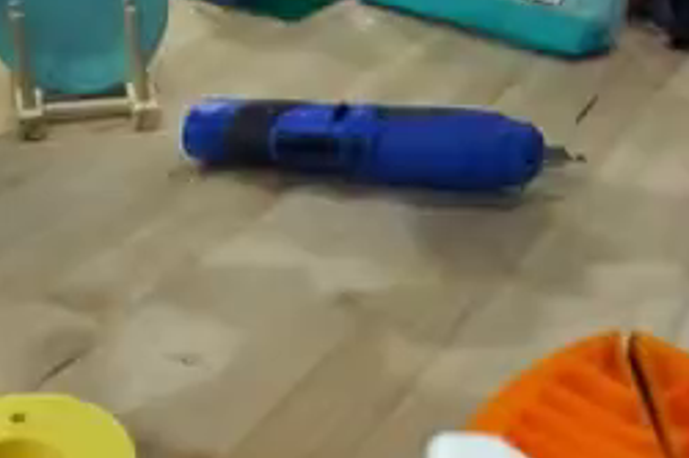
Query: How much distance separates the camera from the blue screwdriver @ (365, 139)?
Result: about 55.6 cm
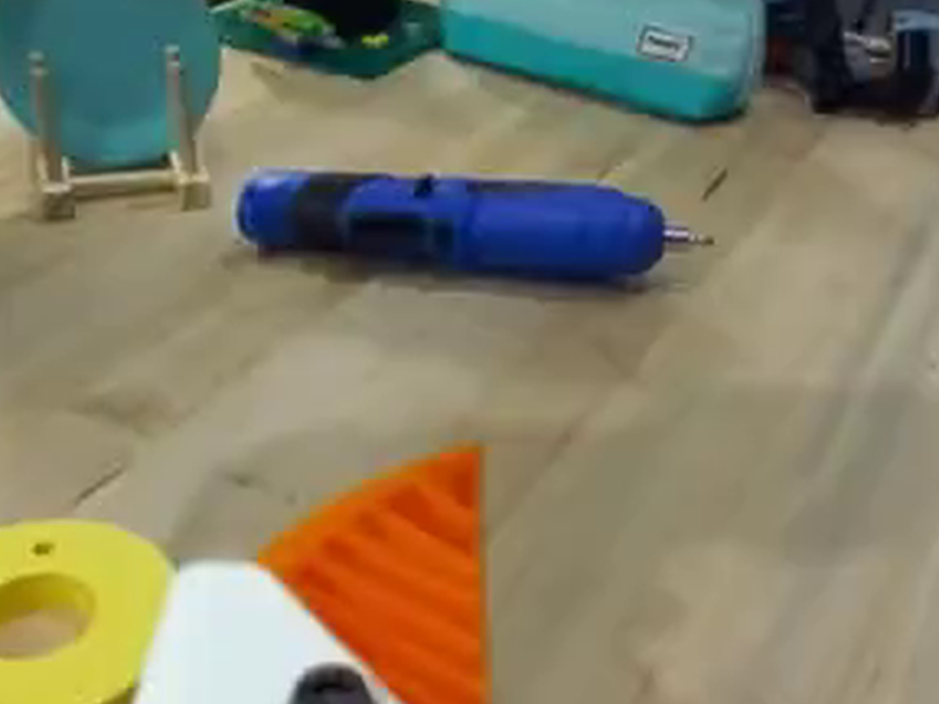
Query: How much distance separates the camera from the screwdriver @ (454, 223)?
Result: about 55.6 cm
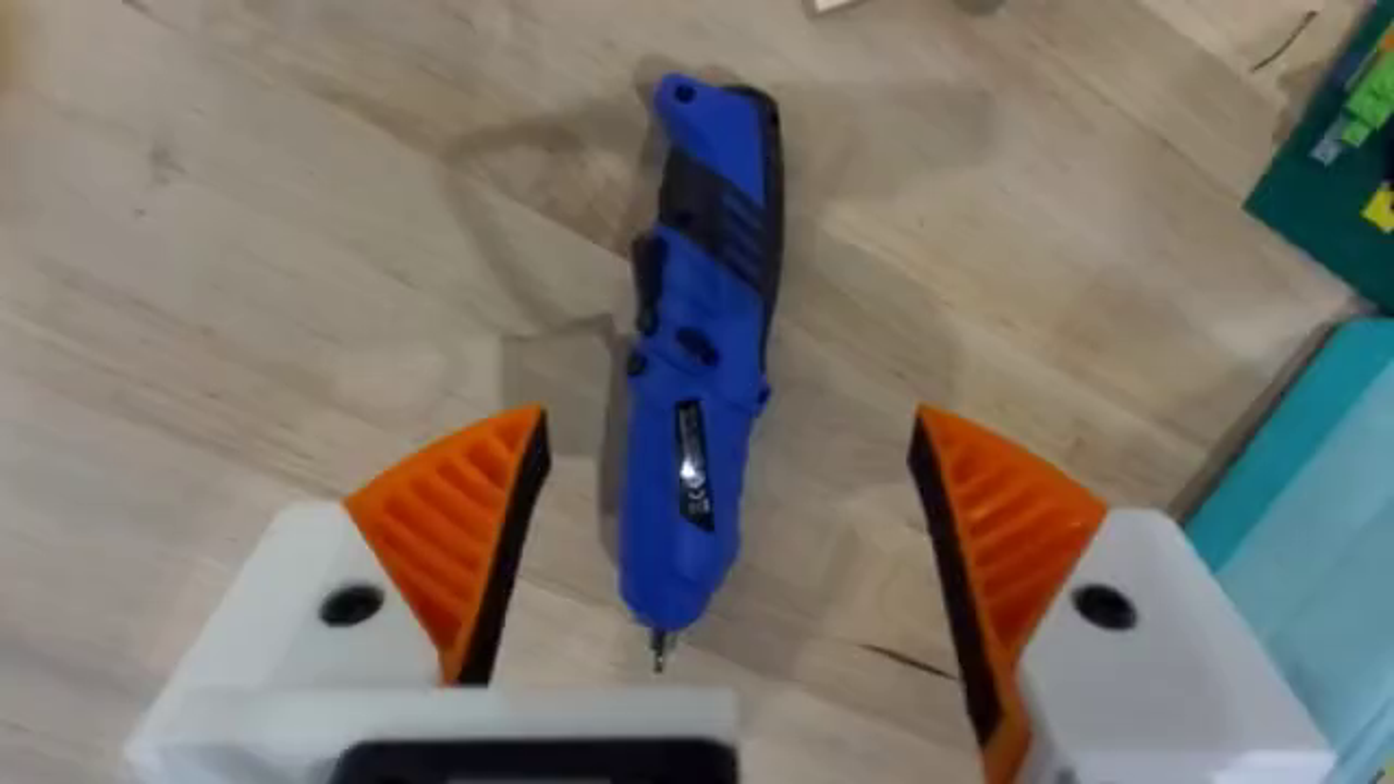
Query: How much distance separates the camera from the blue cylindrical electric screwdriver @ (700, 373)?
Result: about 27.8 cm
